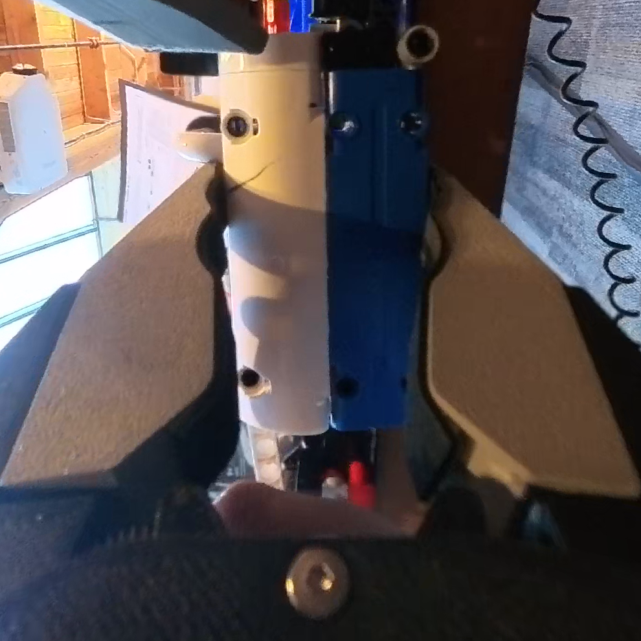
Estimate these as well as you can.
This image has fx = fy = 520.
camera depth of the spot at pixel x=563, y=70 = 4.6 feet
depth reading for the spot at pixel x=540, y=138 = 5.2 feet
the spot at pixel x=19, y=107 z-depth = 9.9 feet
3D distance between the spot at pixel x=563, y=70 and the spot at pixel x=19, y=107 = 10.2 feet
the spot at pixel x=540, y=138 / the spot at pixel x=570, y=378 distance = 5.8 feet
